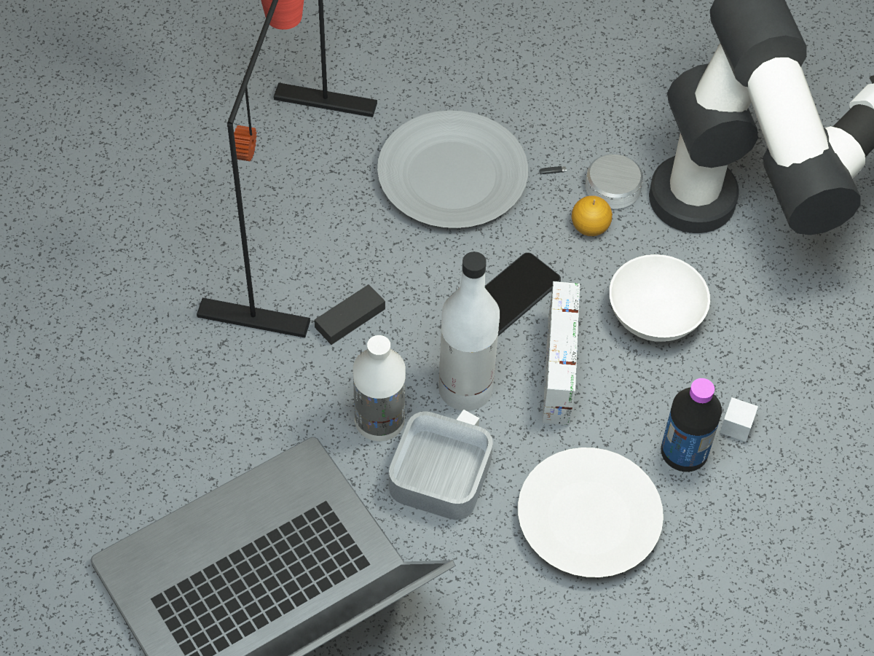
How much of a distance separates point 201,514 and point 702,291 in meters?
0.776

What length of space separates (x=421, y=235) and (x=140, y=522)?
23.94 inches

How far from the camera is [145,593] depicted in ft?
7.102

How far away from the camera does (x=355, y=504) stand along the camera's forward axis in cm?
224.3

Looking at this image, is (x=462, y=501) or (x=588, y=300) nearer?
(x=462, y=501)

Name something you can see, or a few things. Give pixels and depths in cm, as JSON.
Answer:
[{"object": "box", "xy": [561, 353], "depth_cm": 228.8}, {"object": "phone", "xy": [521, 288], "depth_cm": 245.0}]

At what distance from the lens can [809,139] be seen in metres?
2.247

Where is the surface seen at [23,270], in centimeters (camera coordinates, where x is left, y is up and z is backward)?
(60.3, 8.3, -245.8)

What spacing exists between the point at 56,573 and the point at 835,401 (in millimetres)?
1090

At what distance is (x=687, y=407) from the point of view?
2195mm

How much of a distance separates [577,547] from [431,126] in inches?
29.16

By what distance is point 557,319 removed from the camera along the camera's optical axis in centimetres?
232.0

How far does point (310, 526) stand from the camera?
7.295 feet

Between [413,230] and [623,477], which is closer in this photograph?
[623,477]

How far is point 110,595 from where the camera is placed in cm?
216.5

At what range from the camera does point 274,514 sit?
223.2cm

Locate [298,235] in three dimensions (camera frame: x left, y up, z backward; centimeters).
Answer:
(20.6, 13.8, -250.5)

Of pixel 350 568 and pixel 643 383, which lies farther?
pixel 643 383
